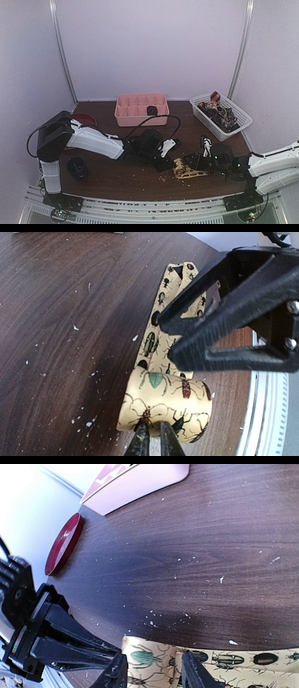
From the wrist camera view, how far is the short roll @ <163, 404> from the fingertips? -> 0.8 inches.
